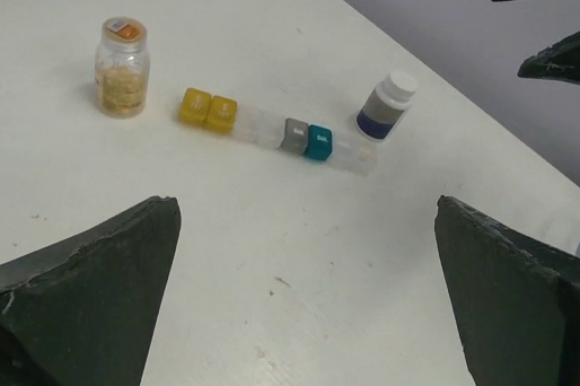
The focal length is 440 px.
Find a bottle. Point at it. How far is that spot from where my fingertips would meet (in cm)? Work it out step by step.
Where the fingertips would meet: pixel (304, 207), depth ≈ 14.9 cm
Bottle: pixel (121, 58), depth ≈ 40.9 cm
Ahead = object depth - fingertip depth = 40.9 - 14.9 = 26.0 cm
Right of the fingertips ≈ -17.0 cm
Down from the fingertips ≈ -10.6 cm
Distance = sqrt(ahead^2 + right^2 + down^2) = sqrt(26.0^2 + (-17.0)^2 + (-10.6)^2) = 32.8 cm
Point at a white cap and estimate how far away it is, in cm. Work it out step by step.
Location: (400, 86)
Edge pixels: (385, 78), (414, 93)
Size in the image = sqrt((414 - 385)^2 + (93 - 78)^2) = 33 px
Actual size ≈ 3.9 cm
Distance = focal length * actual size / size in the image = 440 * 3.9 / 33 = 52.0 cm
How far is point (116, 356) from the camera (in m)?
0.104
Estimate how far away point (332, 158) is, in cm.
52.8
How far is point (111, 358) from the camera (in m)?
0.101
